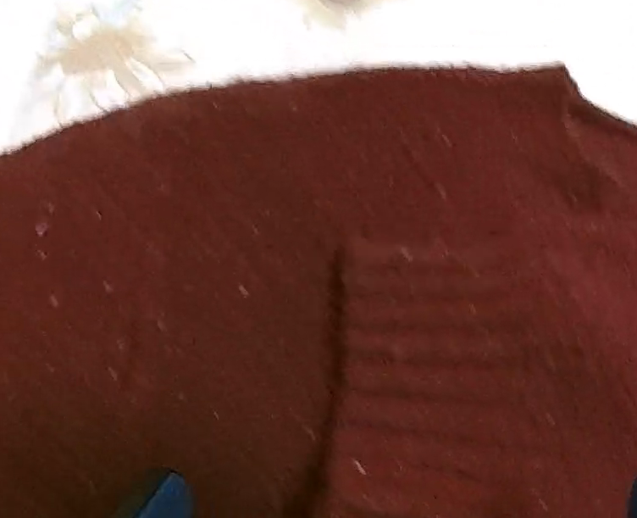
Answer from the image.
**Question:** Looking at this photo, what's the depth of the ribbed sleeve cuff at 428,393 in cm? Reply in plain English.
**Answer:** Its depth is about 17.3 cm.

**Question:** Out of pixel 419,88 and pixel 519,496, which is closer in? Reply in plain English.
**Answer:** The closer one is pixel 519,496.

**Question:** Give the depth of pixel 451,229 relative to the camera. Give it in cm. Reply in plain English.
**Answer:** I'd say 19.9 cm.

**Question:** how much further back is pixel 621,191 compared to pixel 304,437
Give it in cm. Reply in plain English.
**Answer:** My estimate is 4.9 cm.

**Question:** Given pixel 53,73 and pixel 102,507, return the one farther from the camera. Reply in plain English.
**Answer:** Pixel 53,73 is further away.

**Question:** Taking depth into account, what's the distance between pixel 102,507 and the ribbed sleeve cuff at 428,393 in cm? Reply in plain English.
**Answer:** 12.2 cm

**Question:** Estimate the true distance between pixel 519,496 and pixel 419,88. Give it in cm. Reply in plain English.
**Answer:** roughly 18.0 cm

